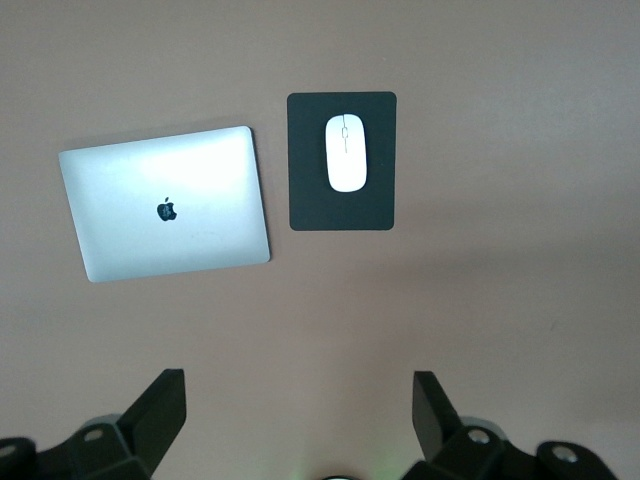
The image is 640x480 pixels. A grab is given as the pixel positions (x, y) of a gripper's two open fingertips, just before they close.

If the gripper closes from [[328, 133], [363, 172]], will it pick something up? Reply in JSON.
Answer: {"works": false, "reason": "too_narrow"}

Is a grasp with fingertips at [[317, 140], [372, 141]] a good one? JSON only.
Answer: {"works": true}

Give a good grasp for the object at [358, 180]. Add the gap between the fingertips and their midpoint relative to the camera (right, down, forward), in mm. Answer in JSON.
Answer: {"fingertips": [[320, 154], [371, 152]], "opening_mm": 78, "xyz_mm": [35, -138, 588]}

